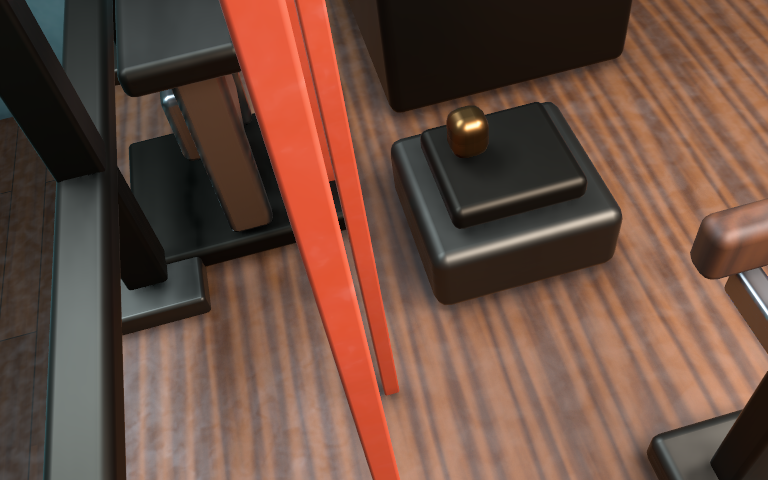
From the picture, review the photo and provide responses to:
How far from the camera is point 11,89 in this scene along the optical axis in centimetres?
117.0

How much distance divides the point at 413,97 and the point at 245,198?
0.560 metres

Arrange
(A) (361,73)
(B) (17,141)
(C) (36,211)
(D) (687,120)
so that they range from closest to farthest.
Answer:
1. (D) (687,120)
2. (A) (361,73)
3. (C) (36,211)
4. (B) (17,141)

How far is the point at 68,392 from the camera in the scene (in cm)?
105.9

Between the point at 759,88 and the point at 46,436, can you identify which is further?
the point at 759,88

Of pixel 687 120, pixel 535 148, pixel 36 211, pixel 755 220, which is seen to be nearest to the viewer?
pixel 755 220

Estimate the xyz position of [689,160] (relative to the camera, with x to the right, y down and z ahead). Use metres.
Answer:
(0.721, -0.188, 1.736)

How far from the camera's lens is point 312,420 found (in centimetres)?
142.6

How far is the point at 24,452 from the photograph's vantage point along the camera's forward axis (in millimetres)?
2318

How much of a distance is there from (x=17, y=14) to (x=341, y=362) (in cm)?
83.3

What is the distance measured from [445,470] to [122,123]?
1.315m

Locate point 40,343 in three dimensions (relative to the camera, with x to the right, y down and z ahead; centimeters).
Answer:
(-120.0, 36.2, 257.0)

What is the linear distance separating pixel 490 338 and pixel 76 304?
2.575 feet

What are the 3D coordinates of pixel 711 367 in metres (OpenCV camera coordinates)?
(0.627, 0.244, 1.408)

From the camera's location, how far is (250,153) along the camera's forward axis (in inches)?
59.02

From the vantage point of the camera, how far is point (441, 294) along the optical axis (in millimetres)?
1506

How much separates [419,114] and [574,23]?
447 millimetres

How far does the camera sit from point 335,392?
4.784ft

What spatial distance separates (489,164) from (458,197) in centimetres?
10.6

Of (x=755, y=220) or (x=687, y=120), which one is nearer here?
(x=755, y=220)

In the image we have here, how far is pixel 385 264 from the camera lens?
1640mm

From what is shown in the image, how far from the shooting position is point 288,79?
0.380m

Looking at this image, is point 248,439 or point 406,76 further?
point 406,76
